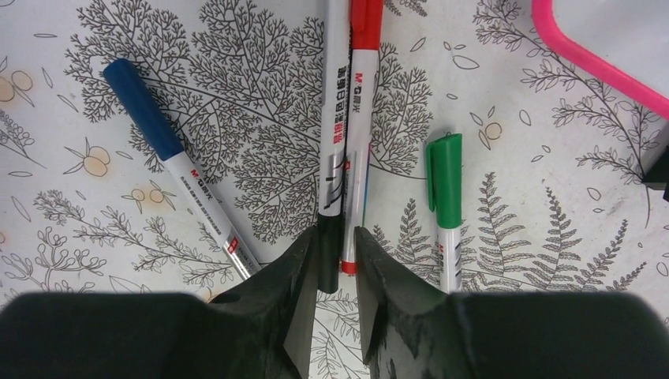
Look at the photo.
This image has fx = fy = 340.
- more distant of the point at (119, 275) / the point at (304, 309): The point at (119, 275)
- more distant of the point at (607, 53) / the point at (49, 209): The point at (49, 209)
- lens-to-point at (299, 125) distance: 14.9 centimeters
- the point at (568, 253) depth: 16.8 centimeters
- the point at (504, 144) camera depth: 15.0 centimeters
